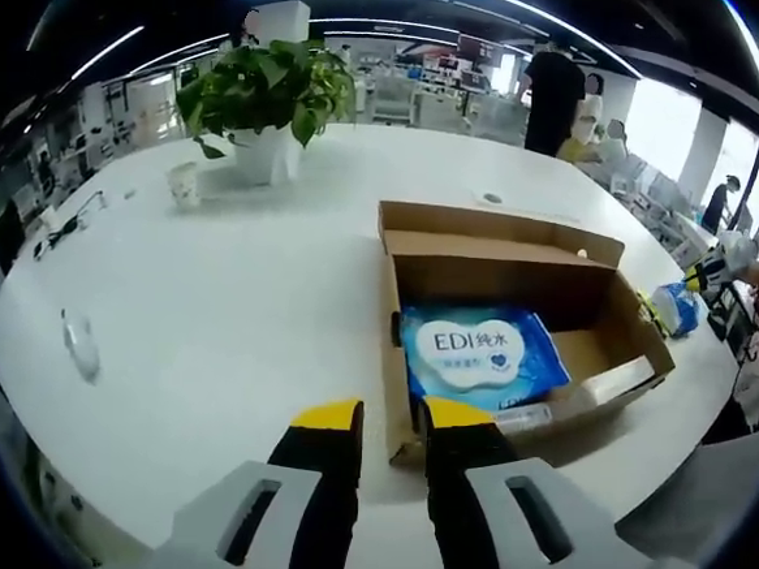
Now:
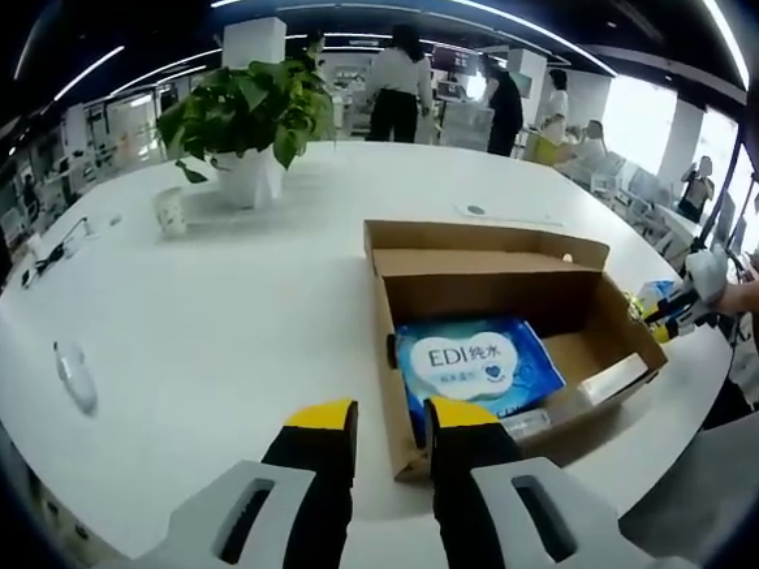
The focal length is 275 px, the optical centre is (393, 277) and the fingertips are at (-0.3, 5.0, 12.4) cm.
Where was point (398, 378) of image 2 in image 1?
[401, 358]
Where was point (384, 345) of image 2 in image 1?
[389, 324]
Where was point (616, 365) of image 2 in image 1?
[623, 366]
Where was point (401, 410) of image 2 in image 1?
[401, 393]
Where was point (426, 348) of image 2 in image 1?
[432, 331]
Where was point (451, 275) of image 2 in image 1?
[461, 258]
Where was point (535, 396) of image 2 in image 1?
[539, 389]
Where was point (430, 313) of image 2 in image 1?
[438, 296]
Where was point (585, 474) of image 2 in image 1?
[582, 476]
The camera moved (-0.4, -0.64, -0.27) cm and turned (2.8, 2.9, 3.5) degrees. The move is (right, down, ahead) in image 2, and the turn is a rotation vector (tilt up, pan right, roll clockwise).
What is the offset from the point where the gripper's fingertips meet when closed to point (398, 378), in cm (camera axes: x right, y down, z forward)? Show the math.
In image 1: (401, 358)
Lens distortion: small
Corrected for the turn = (401, 358) rotated by (-2.8, -2.9, -3.5) degrees = (393, 373)
Disparity in x = 393 - 398 = -5 px, too small to triangulate
Depth ≈ 16.4 cm
Right of the camera ≈ 0.3 cm
Down from the camera ≈ 6.3 cm
From the fingertips = (right, down, depth) - fingertips = (0.3, 6.3, 16.4) - (-0.3, 5.0, 12.4) = (0.6, 1.3, 4.0) cm
Would the fingertips close on that exact spot? no
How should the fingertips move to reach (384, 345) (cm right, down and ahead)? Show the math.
In image 1: (389, 324)
Lens distortion: small
Corrected for the turn = (389, 324) rotated by (-2.8, -2.9, -3.5) degrees = (378, 339)
Disparity in x = 378 - 384 = -6 px, too small to triangulate
Depth ≈ 19.8 cm
Right of the camera = (x - centre x) · depth / focal length = (384 - 393) · 19.8 / 275 = -0.6 cm
Down from the camera = (y - centre y) · depth / focal length = (345 - 277) · 19.8 / 275 = 4.9 cm
From the fingertips = (right, down, depth) - fingertips = (-0.6, 4.9, 19.8) - (-0.3, 5.0, 12.4) = (-0.3, -0.1, 7.4) cm
Would the fingertips close on that exact spot? no
